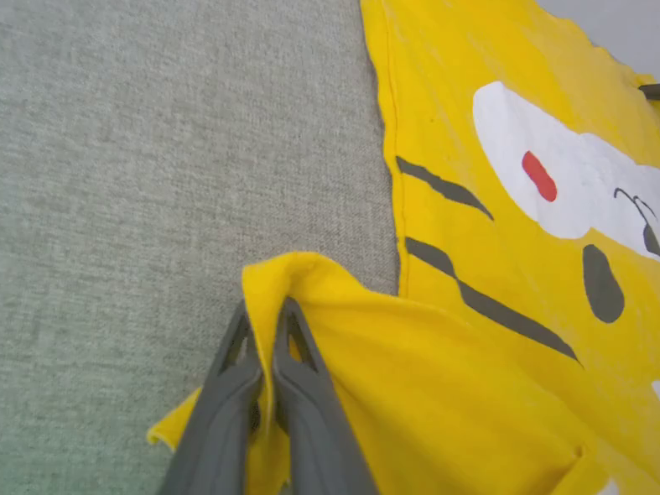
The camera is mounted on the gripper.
> Which of these is closer to the viewer: the surface at (80, 78) or the surface at (7, 494)?
the surface at (7, 494)
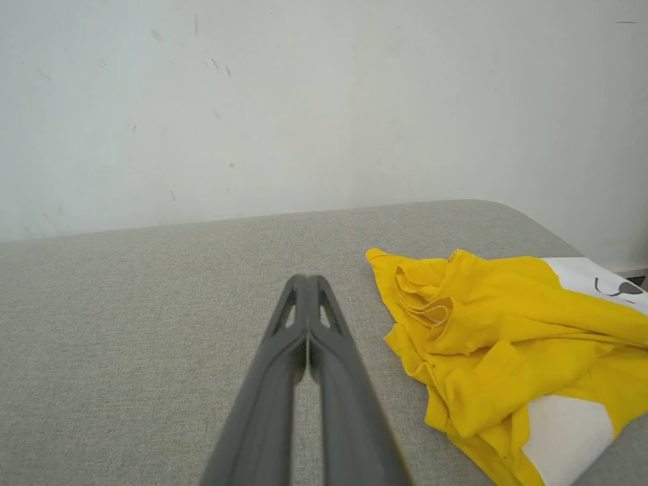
> Which of these is closer to the viewer: the surface at (503, 407) or the garment at (514, 337)?
the surface at (503, 407)
